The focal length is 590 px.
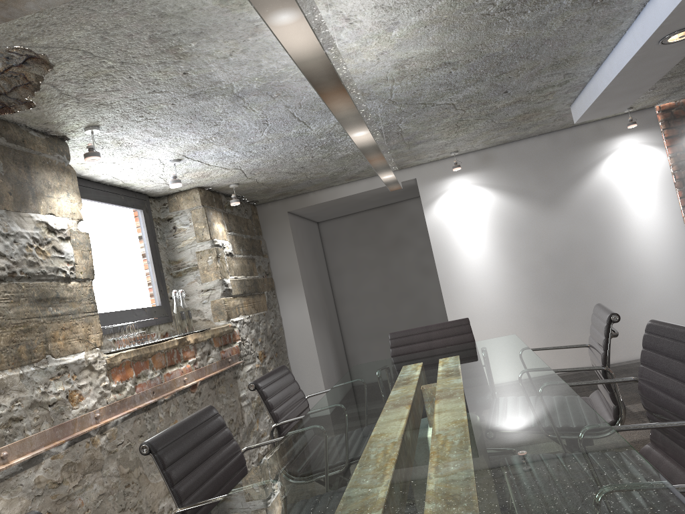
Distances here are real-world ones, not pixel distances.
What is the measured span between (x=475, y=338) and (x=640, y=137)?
2.31m

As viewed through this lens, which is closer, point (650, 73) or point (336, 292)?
point (650, 73)

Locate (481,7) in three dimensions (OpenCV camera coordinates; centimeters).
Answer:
(57, -103, 244)

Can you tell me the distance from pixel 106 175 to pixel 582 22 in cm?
282

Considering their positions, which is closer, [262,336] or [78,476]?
[78,476]

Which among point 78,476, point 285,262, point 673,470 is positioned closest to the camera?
point 673,470

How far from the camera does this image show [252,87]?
2.77 metres

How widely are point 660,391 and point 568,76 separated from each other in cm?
257

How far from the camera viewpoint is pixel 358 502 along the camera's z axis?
1.19 meters

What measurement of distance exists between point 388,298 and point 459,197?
1883mm

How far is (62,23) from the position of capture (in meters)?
1.89

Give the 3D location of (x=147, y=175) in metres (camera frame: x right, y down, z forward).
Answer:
(-1.28, -0.54, 3.89)

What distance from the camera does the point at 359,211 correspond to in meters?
7.07

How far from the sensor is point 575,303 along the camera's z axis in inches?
210

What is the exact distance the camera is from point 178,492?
1639 millimetres

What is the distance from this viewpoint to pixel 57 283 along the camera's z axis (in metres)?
2.62

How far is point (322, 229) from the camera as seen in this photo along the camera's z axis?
715cm

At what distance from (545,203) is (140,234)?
350cm

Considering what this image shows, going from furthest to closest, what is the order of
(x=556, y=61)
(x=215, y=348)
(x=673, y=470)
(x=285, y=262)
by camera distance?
(x=285, y=262) → (x=215, y=348) → (x=556, y=61) → (x=673, y=470)

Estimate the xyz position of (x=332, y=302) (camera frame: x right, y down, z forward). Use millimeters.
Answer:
(-115, 534, 7010)

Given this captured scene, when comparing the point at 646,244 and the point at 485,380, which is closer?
the point at 485,380

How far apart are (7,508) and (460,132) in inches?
149

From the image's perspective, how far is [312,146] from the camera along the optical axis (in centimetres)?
407
